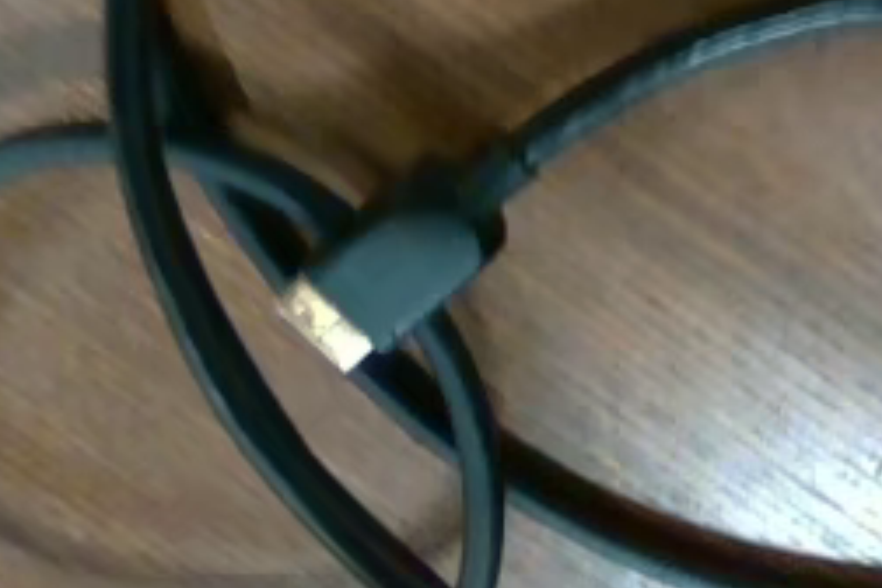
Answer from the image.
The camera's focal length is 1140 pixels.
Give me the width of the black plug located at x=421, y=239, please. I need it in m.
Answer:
0.015
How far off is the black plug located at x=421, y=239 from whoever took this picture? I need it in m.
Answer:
0.134
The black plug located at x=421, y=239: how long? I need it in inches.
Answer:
1.3
